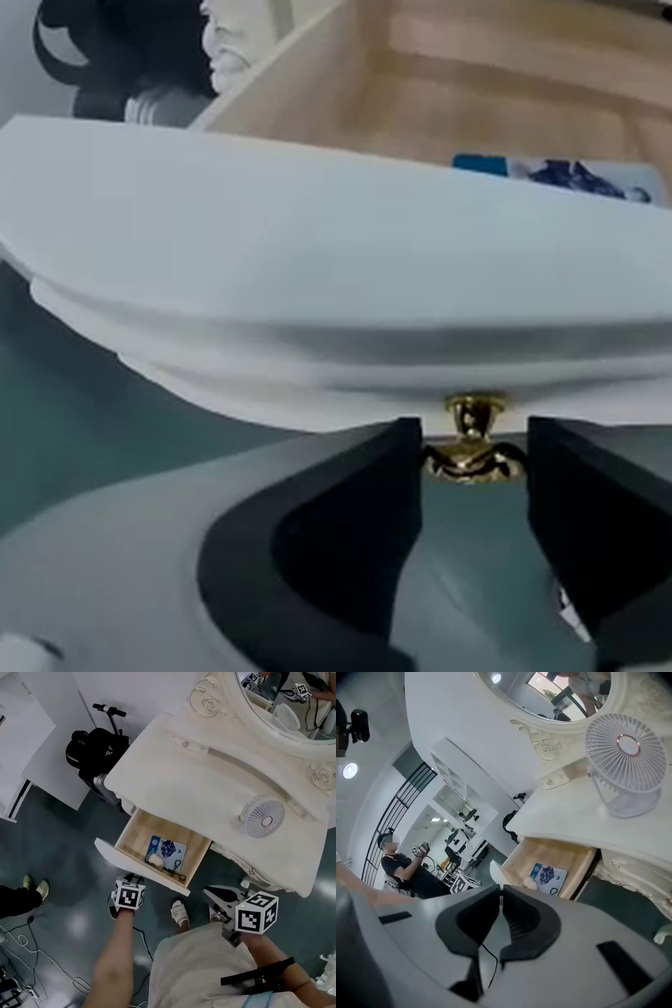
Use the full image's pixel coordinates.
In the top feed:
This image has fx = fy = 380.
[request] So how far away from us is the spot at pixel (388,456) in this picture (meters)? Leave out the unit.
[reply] 0.092
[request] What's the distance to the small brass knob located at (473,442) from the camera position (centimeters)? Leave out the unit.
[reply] 10.8
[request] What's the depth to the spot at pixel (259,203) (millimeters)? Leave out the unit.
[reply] 88
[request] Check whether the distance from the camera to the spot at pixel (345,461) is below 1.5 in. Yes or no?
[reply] no
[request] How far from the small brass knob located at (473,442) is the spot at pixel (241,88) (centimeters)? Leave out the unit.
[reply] 16.4
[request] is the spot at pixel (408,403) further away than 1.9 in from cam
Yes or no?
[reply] yes
